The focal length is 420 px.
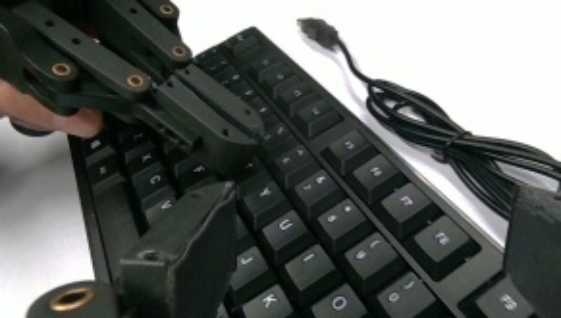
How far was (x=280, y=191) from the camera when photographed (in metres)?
0.169

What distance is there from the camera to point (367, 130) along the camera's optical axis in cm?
18.1

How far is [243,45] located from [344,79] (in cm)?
6.4

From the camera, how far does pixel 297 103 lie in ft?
0.665

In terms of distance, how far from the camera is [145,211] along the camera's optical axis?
0.187 metres

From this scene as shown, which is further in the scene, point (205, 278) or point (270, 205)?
point (270, 205)

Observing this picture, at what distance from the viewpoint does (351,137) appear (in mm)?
176

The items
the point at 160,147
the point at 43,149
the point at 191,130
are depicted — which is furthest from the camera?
the point at 43,149

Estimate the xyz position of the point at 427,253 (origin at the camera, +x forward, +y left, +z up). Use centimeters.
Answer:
(13.0, -4.7, -3.1)

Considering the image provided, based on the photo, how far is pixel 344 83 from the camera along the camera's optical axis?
239 millimetres

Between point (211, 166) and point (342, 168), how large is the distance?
55 mm

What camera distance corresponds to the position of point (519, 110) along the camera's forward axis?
18.9 cm

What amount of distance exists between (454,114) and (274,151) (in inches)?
3.55

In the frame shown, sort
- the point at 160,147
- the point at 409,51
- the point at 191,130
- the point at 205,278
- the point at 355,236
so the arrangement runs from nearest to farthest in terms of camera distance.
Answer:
the point at 205,278 → the point at 355,236 → the point at 191,130 → the point at 160,147 → the point at 409,51

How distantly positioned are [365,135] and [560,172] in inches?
3.05

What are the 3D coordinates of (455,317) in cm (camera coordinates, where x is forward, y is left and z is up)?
(11.8, -5.2, -4.7)

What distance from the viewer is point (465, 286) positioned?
123mm

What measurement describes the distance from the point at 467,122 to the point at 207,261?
0.524 feet

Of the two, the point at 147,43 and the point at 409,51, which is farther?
the point at 409,51

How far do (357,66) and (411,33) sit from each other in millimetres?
43

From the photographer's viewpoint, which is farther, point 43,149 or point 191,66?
point 43,149

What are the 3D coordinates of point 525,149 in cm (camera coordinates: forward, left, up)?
(15.8, -9.8, 0.4)

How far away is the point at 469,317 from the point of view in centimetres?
11.6
